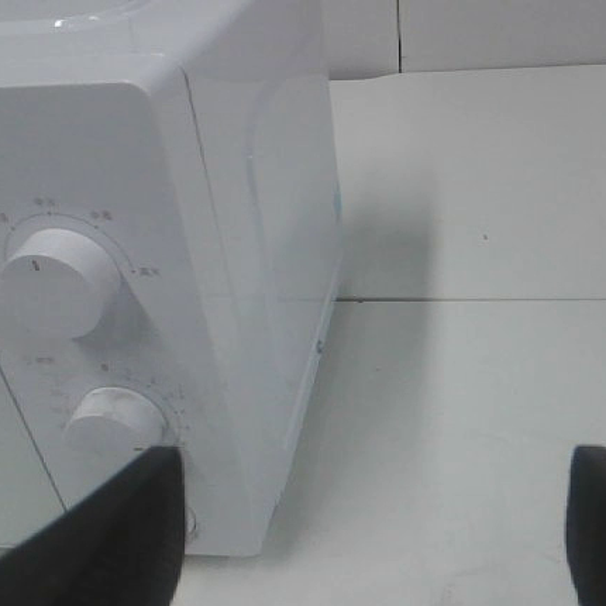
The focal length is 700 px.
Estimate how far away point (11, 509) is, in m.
0.349
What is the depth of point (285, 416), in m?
0.392
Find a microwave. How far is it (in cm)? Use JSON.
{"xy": [133, 247], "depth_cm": 25.4}
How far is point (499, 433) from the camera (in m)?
0.435
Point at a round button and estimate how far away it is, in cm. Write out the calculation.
Location: (61, 281)
Edge pixels: (30, 327), (88, 237)
Span in the image = sqrt((88 - 30)**2 + (327 - 237)**2) = 107 px
Physical span ~ 4.0 cm
Distance = focal length * physical span / span in the image = 700 * 4.0 / 107 = 26.2 cm
